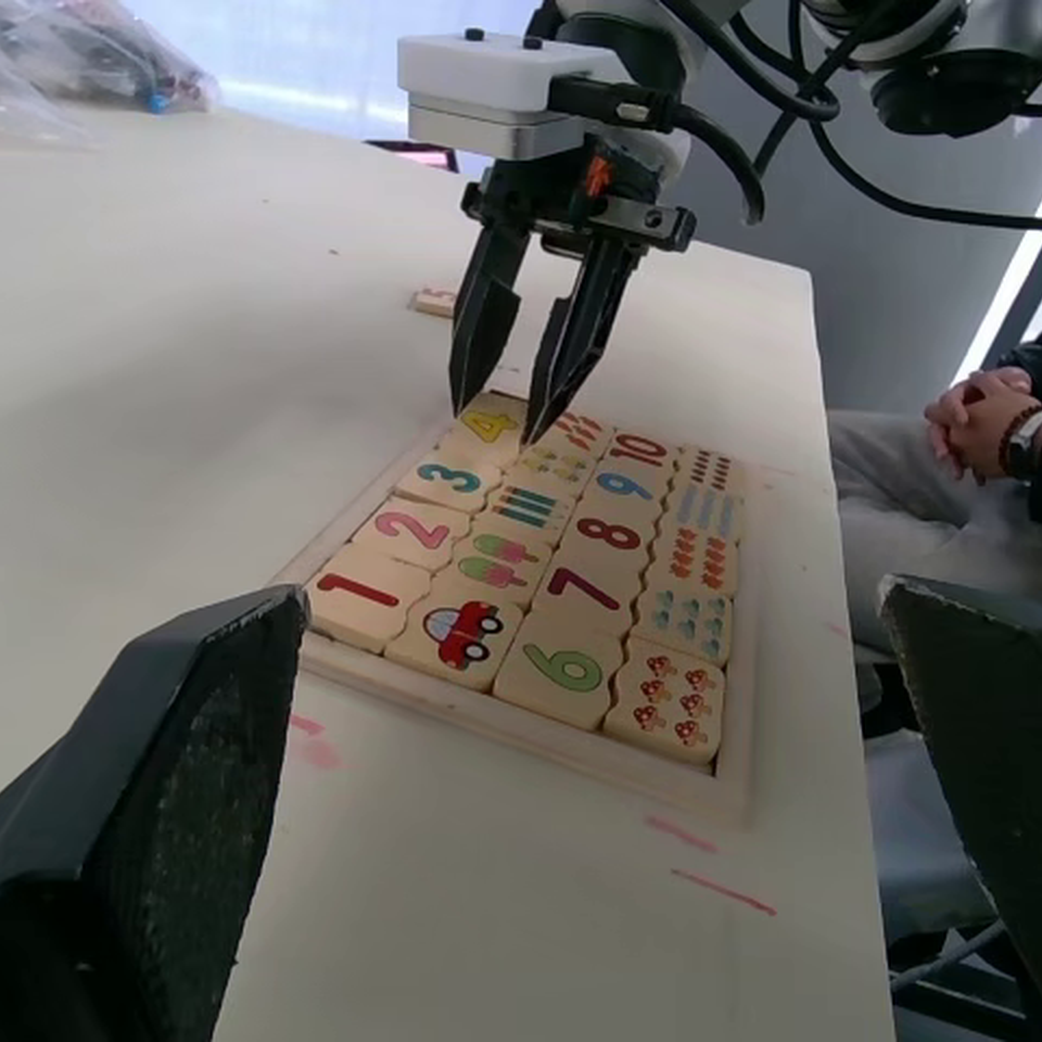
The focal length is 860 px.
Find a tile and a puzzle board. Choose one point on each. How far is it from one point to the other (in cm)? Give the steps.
Tile: at (365, 591), depth ≈ 22.6 cm
Puzzle board: at (552, 598), depth ≈ 24.3 cm
Gap in the image plane ≈ 5.0 cm
Depth gap = 24.3 − 22.6 = 1.7 cm
Straight-line distance = √(gap in the image plane² + depth gap²) = √(5.0² + 1.7²) = 5.3 cm
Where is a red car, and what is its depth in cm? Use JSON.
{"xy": [461, 630], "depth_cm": 22.2}
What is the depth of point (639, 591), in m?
0.26
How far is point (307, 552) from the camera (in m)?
0.24
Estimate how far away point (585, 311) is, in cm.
31.8
